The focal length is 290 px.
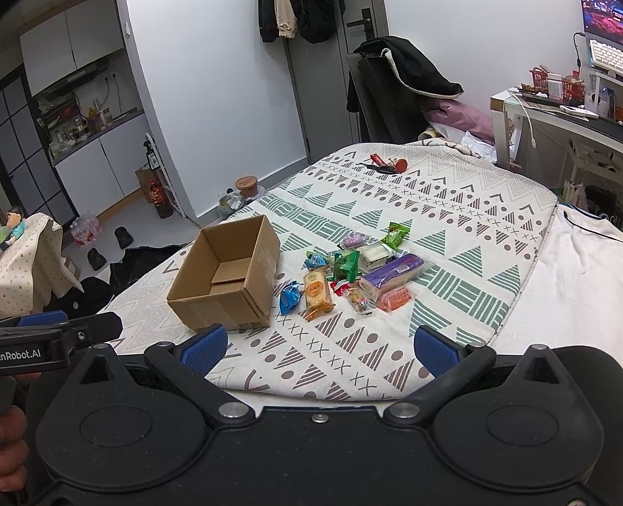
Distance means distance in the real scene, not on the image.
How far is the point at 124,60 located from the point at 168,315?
3.04m

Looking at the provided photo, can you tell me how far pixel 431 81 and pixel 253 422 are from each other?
109.1cm

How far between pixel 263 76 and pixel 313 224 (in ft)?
4.57

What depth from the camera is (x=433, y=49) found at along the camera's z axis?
0.96 m

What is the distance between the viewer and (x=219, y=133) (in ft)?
4.99

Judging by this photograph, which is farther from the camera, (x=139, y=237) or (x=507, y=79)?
(x=139, y=237)

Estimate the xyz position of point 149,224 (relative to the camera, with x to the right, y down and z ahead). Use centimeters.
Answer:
(-124.1, -22.6, 185.7)

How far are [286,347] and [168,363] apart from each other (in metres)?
0.36

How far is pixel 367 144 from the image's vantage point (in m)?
0.95

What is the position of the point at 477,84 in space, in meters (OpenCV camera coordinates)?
(0.659, -0.713, 0.926)

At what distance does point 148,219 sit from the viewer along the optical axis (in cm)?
192.5

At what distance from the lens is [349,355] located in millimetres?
387

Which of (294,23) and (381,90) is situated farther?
(294,23)

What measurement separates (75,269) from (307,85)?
2026mm

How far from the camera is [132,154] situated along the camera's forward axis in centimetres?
213.7

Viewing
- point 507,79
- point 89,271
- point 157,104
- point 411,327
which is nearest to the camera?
point 411,327

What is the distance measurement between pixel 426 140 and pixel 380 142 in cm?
16.5

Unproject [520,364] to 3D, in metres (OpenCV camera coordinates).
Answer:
(0.060, 0.032, 0.067)

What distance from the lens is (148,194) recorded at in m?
2.04

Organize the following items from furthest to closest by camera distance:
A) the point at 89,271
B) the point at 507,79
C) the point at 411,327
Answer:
1. the point at 89,271
2. the point at 507,79
3. the point at 411,327

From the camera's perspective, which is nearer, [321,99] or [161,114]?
[161,114]

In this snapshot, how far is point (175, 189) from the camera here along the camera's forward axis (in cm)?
163.4

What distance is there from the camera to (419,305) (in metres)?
0.44
